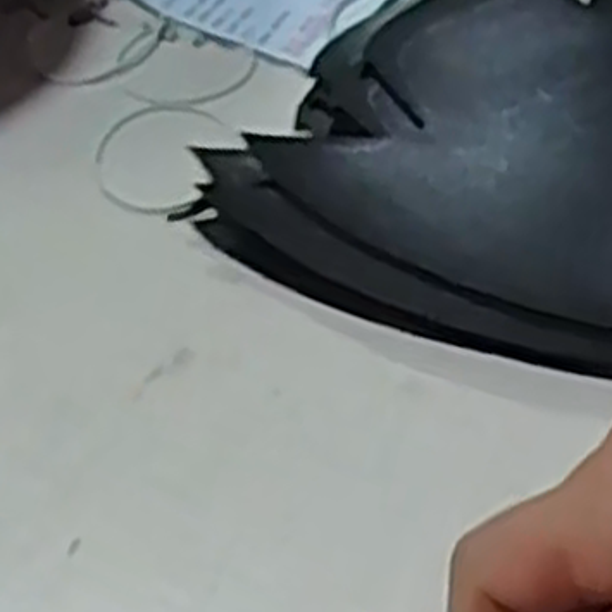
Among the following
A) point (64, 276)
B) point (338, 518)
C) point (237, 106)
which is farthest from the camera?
point (237, 106)

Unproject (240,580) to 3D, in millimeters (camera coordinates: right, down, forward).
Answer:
(-17, 73, 349)

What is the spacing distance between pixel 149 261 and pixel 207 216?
2.5 centimetres

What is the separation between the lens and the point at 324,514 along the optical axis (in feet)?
1.18

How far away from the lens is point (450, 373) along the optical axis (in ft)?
1.27

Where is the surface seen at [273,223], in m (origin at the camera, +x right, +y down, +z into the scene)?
(-0.010, -0.027, 0.421)

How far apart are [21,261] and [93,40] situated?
4.54 inches

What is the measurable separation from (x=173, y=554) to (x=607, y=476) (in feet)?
0.43

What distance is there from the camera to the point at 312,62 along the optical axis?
48.3cm

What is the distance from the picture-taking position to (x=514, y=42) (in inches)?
18.02

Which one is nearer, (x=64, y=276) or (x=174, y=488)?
(x=174, y=488)

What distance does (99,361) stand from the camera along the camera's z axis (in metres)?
0.40

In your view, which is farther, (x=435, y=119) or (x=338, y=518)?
(x=435, y=119)

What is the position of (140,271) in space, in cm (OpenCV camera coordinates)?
(-5.3, -1.1, 42.4)

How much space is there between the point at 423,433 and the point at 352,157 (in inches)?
4.17

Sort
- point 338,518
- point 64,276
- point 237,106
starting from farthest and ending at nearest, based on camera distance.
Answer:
1. point 237,106
2. point 64,276
3. point 338,518

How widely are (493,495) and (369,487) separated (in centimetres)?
3.5

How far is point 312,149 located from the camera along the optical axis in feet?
1.43

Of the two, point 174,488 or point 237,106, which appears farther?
point 237,106

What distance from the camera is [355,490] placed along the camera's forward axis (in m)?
0.36

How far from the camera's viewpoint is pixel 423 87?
1.491 feet

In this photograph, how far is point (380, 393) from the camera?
385mm

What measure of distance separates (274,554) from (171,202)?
13.7cm
